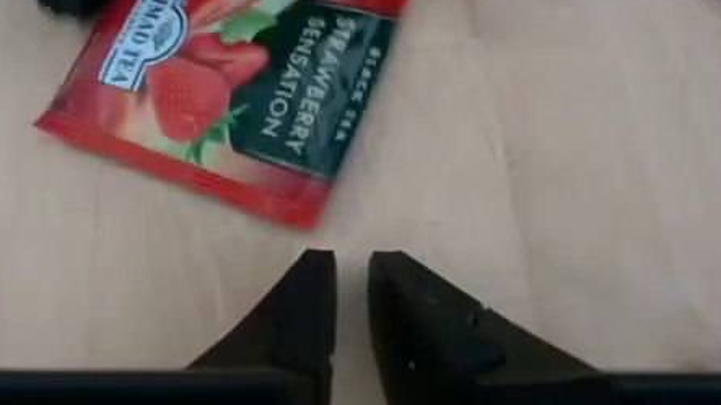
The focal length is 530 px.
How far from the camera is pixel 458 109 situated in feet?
0.396

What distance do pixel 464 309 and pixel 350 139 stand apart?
52mm

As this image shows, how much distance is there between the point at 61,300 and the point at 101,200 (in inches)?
0.95

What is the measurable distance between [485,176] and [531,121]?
0.016 metres

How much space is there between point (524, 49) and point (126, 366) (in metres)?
0.112

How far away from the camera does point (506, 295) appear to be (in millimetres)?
109

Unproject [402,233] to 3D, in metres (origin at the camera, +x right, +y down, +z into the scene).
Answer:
(0.009, 0.006, 0.115)

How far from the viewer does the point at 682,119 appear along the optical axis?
0.116 m

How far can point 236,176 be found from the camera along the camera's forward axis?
0.119m

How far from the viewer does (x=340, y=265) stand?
11.4cm

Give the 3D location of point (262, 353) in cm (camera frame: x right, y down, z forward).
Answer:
(-1.2, 1.8, 6.4)

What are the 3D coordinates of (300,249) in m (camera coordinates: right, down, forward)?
(-0.013, 0.010, 0.115)

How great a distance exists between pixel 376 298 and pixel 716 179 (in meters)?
0.071

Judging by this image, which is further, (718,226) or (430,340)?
(718,226)

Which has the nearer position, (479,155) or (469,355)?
(469,355)

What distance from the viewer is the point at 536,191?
0.373 feet

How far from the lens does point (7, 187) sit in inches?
4.89

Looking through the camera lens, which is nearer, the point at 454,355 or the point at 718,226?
the point at 454,355

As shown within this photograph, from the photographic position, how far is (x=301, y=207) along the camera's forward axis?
0.116m

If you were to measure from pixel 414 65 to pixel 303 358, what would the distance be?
0.081 meters

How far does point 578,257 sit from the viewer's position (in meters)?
0.109
